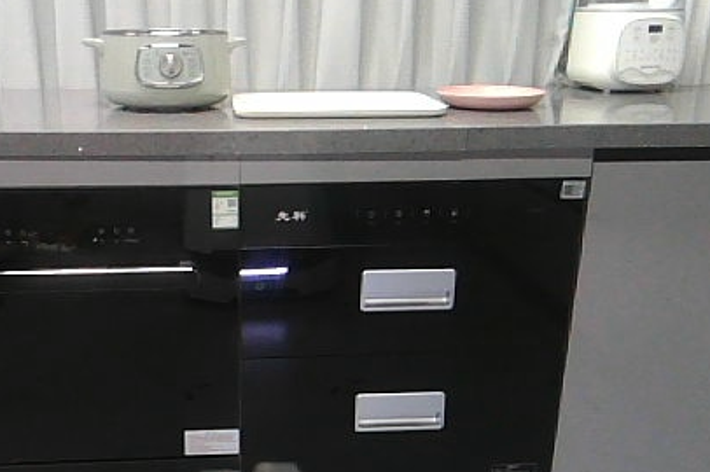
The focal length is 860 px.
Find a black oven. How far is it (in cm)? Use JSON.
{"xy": [70, 347], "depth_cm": 150.1}
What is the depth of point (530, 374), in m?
1.589
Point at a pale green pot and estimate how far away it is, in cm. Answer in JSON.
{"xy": [165, 69], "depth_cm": 152.5}
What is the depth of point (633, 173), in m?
1.461
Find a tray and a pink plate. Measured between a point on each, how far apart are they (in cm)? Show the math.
Tray: at (340, 105), depth ≈ 158.9 cm
Pink plate: at (492, 97), depth ≈ 157.4 cm
Gap in the image plane ≈ 27.3 cm
Depth gap = 158.9 − 157.4 = 1.5 cm
Total distance = √(gap in the image plane² + depth gap²) = √(27.3² + 1.5²) = 27.3 cm
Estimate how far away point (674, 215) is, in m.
1.493
